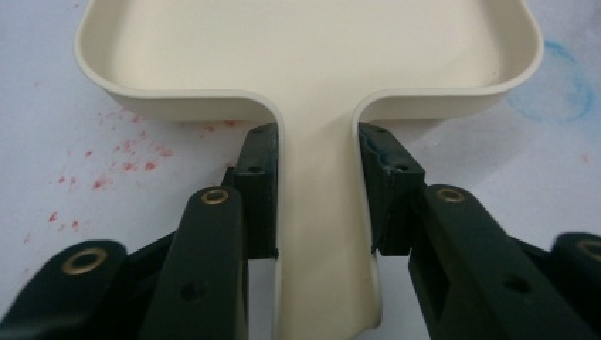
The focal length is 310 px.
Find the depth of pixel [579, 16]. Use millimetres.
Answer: 166 millimetres
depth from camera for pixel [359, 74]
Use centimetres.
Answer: 11.9 centimetres
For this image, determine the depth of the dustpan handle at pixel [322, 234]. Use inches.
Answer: 3.9 inches
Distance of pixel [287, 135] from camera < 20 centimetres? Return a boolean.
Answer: true
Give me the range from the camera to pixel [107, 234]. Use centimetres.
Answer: 13.2 centimetres
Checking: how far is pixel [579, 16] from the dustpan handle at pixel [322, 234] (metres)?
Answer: 0.190 metres
